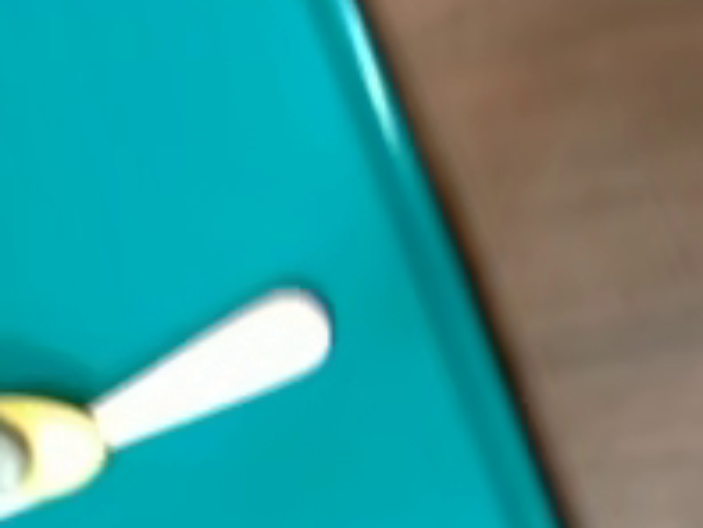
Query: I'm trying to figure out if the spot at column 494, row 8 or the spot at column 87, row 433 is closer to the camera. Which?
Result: the spot at column 494, row 8
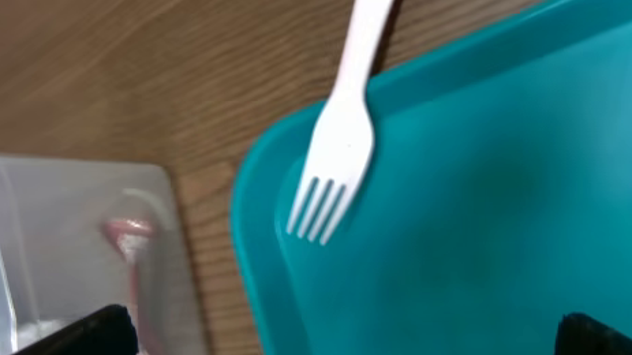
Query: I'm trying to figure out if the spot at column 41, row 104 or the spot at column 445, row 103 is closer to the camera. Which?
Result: the spot at column 445, row 103
